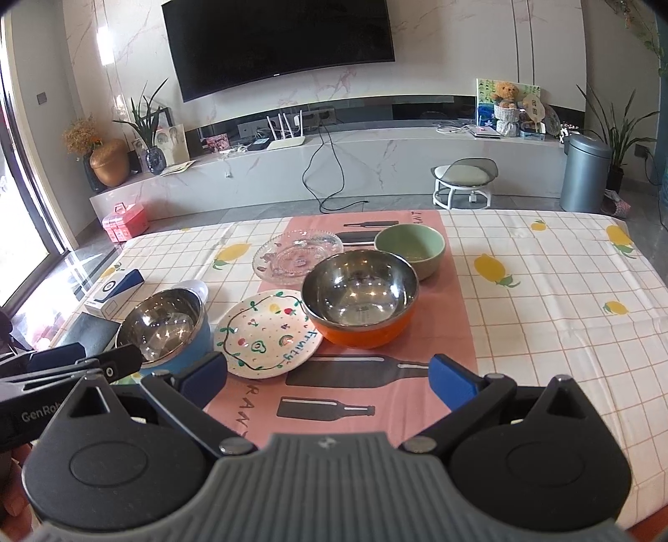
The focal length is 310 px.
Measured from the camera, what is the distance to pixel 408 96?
141.8cm

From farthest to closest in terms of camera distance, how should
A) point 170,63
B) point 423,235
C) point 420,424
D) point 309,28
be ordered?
point 170,63 > point 309,28 > point 423,235 > point 420,424

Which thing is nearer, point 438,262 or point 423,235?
point 438,262

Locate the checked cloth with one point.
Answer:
(542, 317)

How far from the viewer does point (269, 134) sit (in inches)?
63.77

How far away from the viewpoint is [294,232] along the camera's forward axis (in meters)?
0.55

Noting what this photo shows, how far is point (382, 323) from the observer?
0.28 metres

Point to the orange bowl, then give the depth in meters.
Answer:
(359, 297), 0.357 meters

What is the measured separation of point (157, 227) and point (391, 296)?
1.85m

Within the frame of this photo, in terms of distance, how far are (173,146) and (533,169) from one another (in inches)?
82.55

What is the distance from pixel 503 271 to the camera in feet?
1.33

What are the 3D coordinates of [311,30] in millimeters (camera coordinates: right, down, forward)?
(-82, -1219, 1157)

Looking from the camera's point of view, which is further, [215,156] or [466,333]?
[215,156]

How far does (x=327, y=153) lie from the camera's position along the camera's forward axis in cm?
144.5

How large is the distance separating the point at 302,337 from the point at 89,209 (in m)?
2.54

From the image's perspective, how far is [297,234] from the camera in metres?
0.55

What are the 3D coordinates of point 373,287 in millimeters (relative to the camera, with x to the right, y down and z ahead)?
(51, 7, 357)

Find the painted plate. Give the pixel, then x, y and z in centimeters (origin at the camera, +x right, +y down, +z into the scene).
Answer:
[267,333], at (-7.5, 6.5, 38.0)

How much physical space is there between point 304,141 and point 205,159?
2.003 feet

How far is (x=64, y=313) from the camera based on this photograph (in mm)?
1259
